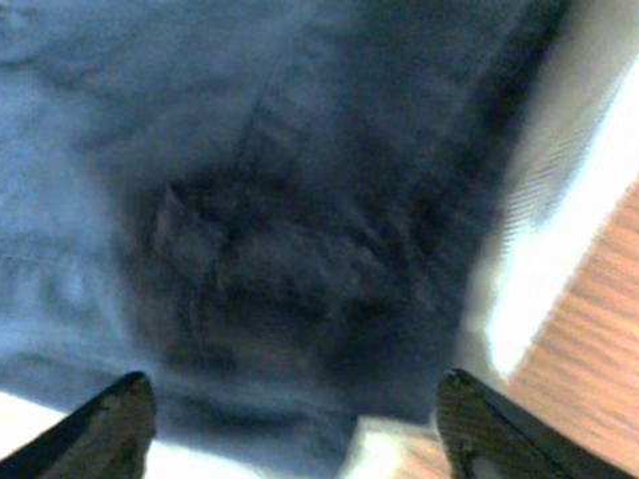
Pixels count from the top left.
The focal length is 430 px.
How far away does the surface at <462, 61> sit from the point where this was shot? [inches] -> Looks like 5.3 in.
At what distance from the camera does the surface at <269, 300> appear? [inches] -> 5.7 in from the camera.
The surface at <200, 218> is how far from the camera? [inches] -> Looks like 5.6 in.
